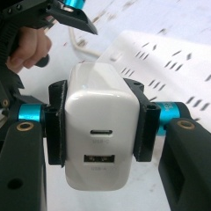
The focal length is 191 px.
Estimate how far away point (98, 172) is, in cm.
9.7
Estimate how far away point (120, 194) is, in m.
0.181
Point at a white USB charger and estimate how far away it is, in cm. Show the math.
Pixel: (102, 127)
Endpoints: (65, 125), (136, 129)
Size in pixels = √((136 - 65)² + (129 - 125)²) = 71 px
Real size ≈ 3.3 cm
Depth = focal length · real size / size in pixels = 191 · 3.3 / 71 = 8.9 cm
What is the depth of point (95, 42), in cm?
34.0
